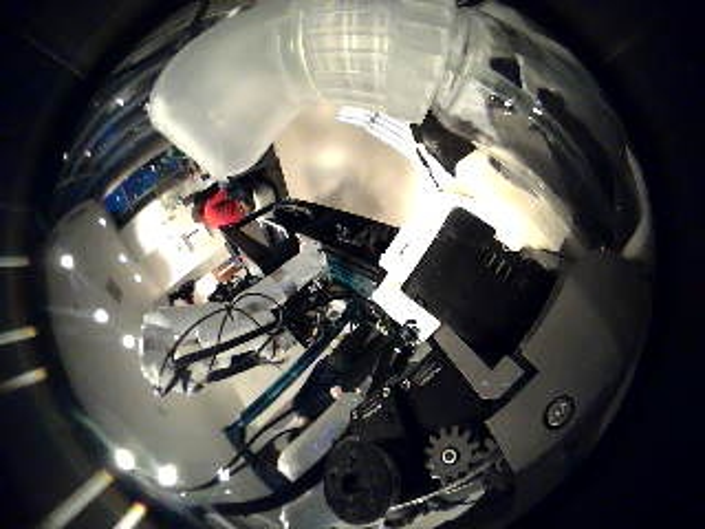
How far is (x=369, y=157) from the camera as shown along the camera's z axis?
11.75 inches

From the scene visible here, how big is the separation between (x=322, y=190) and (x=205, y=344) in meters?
0.49

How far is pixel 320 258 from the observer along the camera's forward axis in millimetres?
548

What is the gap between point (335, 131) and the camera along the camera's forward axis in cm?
30.1

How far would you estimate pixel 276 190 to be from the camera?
72.17 inches

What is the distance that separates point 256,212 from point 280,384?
1210mm

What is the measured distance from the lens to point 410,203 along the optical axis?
0.30m

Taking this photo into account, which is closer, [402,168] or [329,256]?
[402,168]

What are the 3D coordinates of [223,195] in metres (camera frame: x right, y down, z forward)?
(-1.321, -0.688, 1.415)

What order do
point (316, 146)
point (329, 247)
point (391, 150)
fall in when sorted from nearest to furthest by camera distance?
point (391, 150) → point (316, 146) → point (329, 247)

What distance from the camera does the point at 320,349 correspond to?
2.093 ft

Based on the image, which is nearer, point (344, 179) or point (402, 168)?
point (402, 168)

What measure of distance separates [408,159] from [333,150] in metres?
0.18

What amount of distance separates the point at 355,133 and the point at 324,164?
122mm

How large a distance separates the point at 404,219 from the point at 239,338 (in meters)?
0.43

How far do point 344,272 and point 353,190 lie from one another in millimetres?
247

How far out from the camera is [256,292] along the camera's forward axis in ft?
1.45

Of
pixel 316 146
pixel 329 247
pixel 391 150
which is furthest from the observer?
pixel 329 247

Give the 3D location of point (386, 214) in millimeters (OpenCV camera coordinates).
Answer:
(82, -100, 355)

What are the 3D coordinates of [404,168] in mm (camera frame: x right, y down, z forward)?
(99, -166, 269)

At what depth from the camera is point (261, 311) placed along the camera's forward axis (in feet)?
1.29

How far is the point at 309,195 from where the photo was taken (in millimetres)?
488
